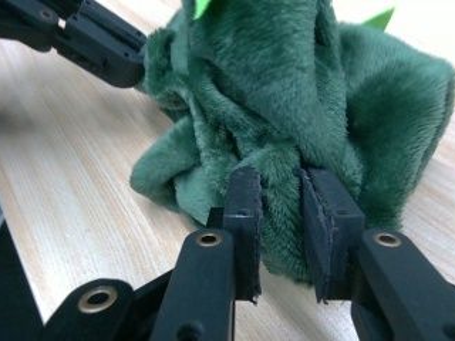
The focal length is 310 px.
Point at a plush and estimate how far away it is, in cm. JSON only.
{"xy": [292, 90], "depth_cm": 10.6}
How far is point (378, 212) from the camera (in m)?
0.098
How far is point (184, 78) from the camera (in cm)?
13.6
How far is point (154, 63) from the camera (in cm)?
15.3
